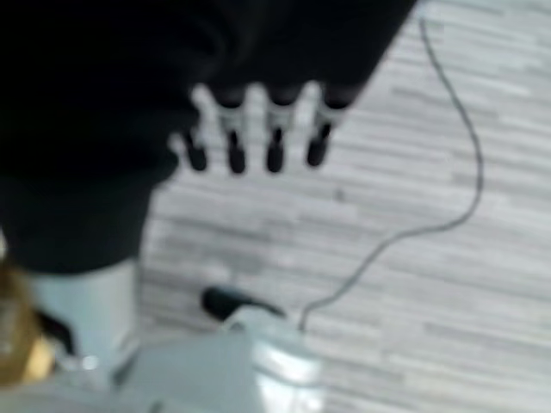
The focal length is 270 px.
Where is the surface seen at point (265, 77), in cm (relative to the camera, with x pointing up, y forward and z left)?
(5.2, 9.9, -0.1)

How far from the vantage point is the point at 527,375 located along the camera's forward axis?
1.762 ft

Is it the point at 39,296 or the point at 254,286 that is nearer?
the point at 39,296

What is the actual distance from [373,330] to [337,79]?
575 mm

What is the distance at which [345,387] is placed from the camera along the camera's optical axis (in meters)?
0.53

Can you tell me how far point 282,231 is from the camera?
62.1 cm

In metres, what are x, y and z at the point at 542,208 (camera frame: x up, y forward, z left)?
(0.027, 0.649, -0.675)

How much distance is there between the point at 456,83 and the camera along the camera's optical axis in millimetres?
763

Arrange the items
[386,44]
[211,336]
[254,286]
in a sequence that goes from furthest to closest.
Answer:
1. [254,286]
2. [211,336]
3. [386,44]

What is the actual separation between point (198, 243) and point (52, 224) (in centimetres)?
53.0

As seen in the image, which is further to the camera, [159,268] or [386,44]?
[159,268]

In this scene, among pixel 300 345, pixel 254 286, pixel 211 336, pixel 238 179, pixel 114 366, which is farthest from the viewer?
pixel 238 179

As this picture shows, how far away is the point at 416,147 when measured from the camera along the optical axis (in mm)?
695

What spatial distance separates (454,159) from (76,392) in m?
0.83

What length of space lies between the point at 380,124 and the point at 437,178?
19.8 centimetres

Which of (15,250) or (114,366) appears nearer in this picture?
(15,250)

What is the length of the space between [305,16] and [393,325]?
61.7cm

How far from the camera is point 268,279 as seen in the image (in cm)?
58.8

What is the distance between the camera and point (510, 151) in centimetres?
69.7

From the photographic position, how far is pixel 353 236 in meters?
0.62

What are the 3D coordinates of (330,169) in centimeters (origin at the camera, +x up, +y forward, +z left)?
(12.3, 67.0, -16.7)

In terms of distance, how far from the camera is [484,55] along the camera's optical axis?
800 mm

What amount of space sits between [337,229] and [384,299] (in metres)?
0.18
